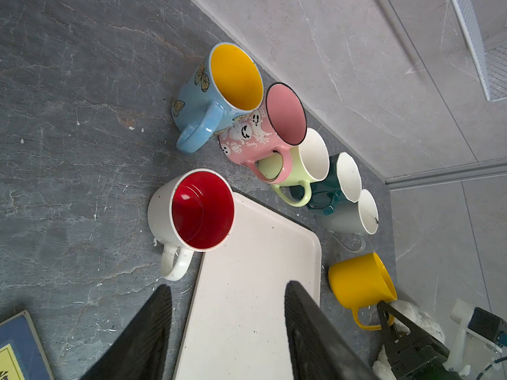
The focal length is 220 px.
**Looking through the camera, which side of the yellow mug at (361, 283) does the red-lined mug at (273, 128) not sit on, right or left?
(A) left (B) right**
B

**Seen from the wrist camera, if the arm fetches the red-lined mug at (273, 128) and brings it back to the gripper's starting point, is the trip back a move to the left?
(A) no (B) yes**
B

